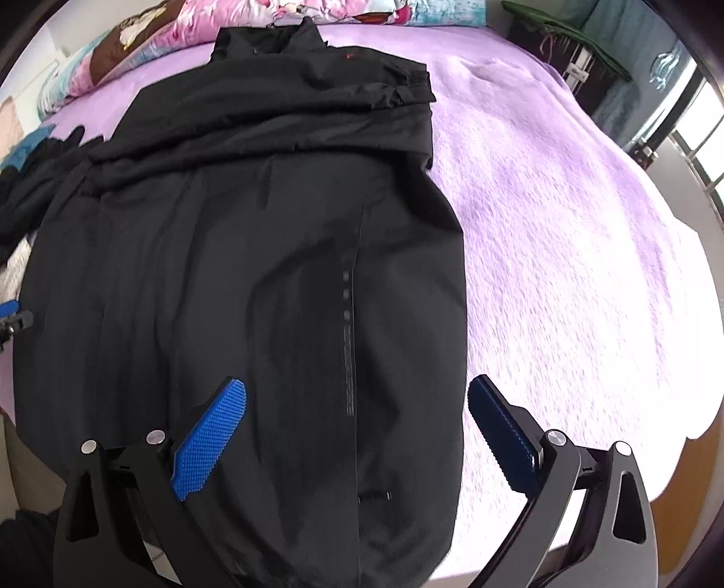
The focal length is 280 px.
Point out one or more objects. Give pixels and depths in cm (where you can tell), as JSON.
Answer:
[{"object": "purple bedspread", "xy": [565, 253], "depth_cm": 20.9}, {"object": "window", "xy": [697, 149]}, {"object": "black jacket", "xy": [254, 271], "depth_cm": 20.4}]

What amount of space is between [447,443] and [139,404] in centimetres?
23.1

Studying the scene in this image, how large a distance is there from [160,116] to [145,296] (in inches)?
13.47

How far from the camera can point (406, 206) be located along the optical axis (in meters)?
0.23

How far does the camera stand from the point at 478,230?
225mm

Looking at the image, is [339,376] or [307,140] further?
[307,140]

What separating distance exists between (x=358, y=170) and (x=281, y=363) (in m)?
0.18

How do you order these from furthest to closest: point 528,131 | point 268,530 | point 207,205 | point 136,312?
point 528,131 → point 207,205 → point 136,312 → point 268,530

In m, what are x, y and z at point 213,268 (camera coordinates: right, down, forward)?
(-0.115, -0.027, 0.201)

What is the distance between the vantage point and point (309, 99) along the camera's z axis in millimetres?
263

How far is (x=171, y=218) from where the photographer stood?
223 millimetres

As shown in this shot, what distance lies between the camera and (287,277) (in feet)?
0.66

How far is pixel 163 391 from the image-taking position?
0.17 meters

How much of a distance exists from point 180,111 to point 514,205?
1.559ft

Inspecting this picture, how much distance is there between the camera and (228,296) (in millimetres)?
194

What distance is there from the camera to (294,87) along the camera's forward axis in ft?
0.98

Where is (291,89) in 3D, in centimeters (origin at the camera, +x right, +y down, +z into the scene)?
(-9.1, -29.8, 29.8)

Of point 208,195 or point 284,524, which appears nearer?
point 284,524
